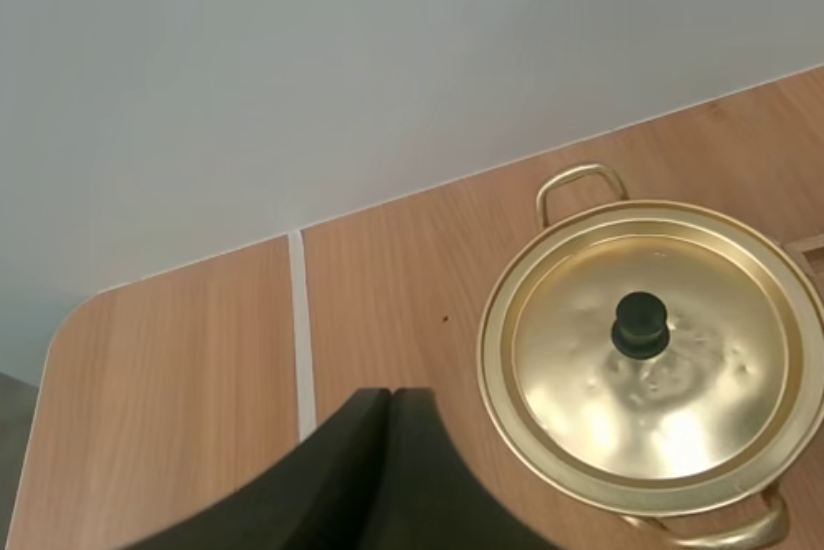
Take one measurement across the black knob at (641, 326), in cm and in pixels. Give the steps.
Physical size ≈ 2.4 cm
Edge pixels: (613, 326), (666, 326)
Size in pixels = 666 − 613 = 53 px
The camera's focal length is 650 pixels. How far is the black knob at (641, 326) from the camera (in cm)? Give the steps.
Depth = focal length × physical size / size in pixels = 650 × 2.4 / 53 = 29.4 cm
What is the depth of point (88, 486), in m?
0.438
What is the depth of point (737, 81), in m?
0.477
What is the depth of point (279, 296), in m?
0.487
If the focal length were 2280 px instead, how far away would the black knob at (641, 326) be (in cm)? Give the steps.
Depth = focal length × physical size / size in pixels = 2280 × 2.4 / 53 = 103.2 cm
